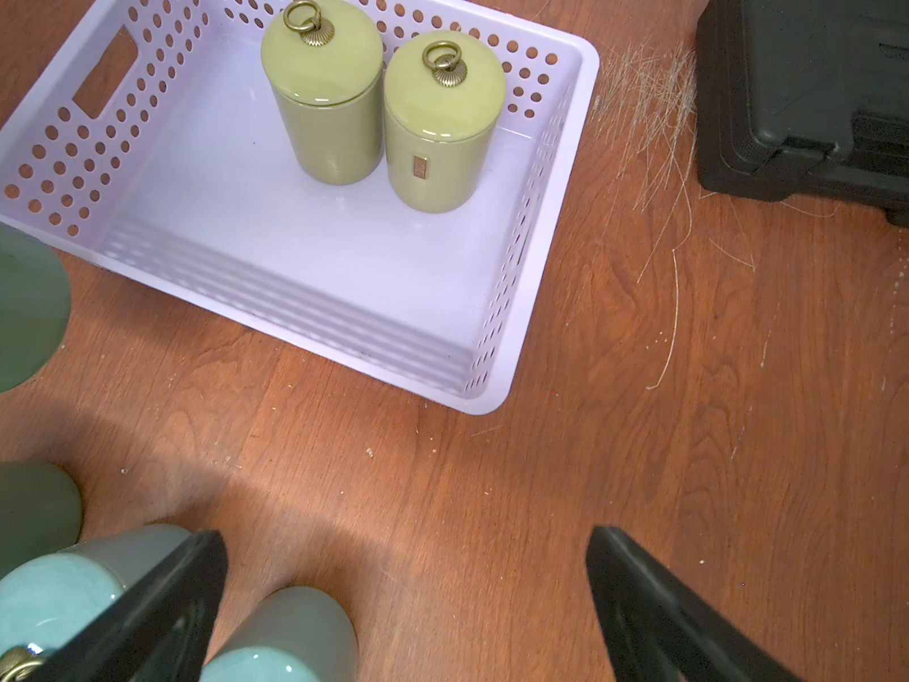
Input: How far should I advance the hand so its fingertips are level with the glossy green cylindrical tea canister near column 322, row 44?
Output: 22.8 cm
Input: How far should I advance the hand so its fingertips are level with the yellow-green tea canister near column 443, row 77?
Output: 21.1 cm
Input: From the wrist camera, does the yellow-green tea canister near column 443, row 77 show up left or right of the gripper?
Output: right
Input: How big a vertical shift, in the tool frame, aims the gripper at the yellow-green tea canister near column 443, row 77?
Output: 11.5 cm up
Input: Sideways move to line up with the glossy green cylindrical tea canister near column 322, row 44, please.
Output: 5.8 cm left
Input: Please tell me if, in the camera image, the end effector must shift up or down to be aimed at the glossy green cylindrical tea canister near column 322, row 44.
Output: up
